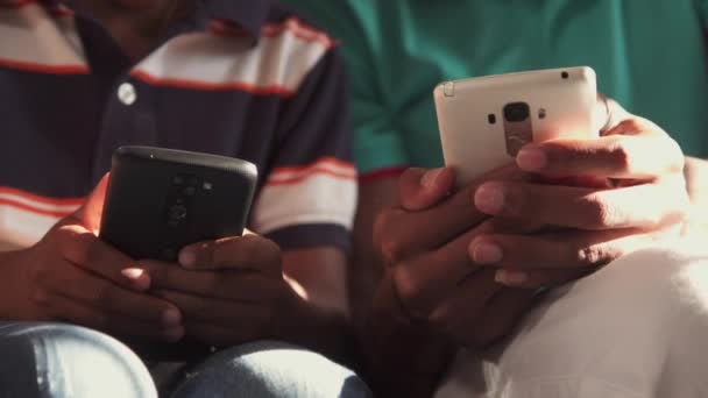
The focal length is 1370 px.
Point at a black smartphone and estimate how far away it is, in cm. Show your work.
Location: (174, 214)
Endpoints: (143, 359), (185, 151)
Apparent size = sqrt((185 - 143)^2 + (359 - 151)^2) = 212 px
Physical size: about 10.8 cm
Depth = focal length * physical size / apparent size = 1370 * 10.8 / 212 = 69.8 cm
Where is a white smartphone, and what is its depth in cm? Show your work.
Location: (511, 115)
Endpoints: (440, 136), (596, 91)
Apparent size = sqrt((596 - 440)^2 + (136 - 91)^2) = 162 px
Physical size: about 8.2 cm
Depth = focal length * physical size / apparent size = 1370 * 8.2 / 162 = 69.3 cm
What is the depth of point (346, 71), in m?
0.930
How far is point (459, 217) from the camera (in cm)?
69.7
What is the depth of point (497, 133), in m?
0.696
